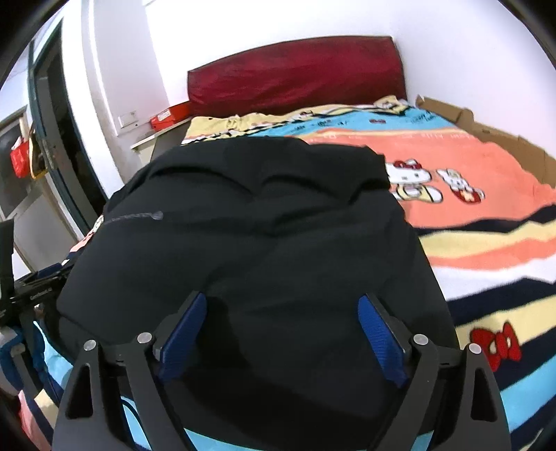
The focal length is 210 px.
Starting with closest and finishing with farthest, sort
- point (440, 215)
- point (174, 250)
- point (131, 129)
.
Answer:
point (174, 250) → point (440, 215) → point (131, 129)

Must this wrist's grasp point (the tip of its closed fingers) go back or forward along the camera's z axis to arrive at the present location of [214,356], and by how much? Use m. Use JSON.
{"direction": "back", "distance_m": 0.031}

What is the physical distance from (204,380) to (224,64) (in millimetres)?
1593

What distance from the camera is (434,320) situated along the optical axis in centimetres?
10.1

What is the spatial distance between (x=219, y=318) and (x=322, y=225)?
9.6 cm

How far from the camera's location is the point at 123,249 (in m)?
0.132

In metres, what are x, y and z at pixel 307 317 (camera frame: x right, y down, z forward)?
(0.013, 0.046, 0.114)

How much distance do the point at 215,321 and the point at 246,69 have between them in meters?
1.470

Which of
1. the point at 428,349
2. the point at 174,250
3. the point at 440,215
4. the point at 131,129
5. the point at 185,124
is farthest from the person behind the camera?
the point at 185,124

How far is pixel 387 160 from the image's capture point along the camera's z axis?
1.593 feet

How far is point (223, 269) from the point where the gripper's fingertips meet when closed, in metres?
0.043

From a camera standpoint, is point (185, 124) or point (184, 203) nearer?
point (184, 203)

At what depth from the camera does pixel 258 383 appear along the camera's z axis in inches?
3.52

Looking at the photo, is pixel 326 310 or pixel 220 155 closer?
pixel 326 310

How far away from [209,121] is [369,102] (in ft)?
3.469

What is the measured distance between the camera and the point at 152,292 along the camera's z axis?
0.116 metres

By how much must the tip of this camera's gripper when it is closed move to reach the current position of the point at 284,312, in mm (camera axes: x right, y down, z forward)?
(0, 7, -13)

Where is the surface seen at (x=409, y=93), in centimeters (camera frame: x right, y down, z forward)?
(83.3, -94.3, 99.0)

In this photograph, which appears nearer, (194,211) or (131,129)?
(194,211)

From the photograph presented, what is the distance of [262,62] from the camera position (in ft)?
3.342

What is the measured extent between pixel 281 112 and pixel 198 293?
54.12 inches

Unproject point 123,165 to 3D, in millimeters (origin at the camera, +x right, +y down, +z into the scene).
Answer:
(-1014, -447, 1022)

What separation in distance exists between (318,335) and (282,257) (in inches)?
2.16

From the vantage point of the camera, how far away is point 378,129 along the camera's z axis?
0.706 meters

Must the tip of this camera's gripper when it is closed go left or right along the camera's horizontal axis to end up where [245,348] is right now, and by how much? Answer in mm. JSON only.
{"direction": "left", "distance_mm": 22}

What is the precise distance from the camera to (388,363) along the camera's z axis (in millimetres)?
66

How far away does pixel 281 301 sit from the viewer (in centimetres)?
12.0
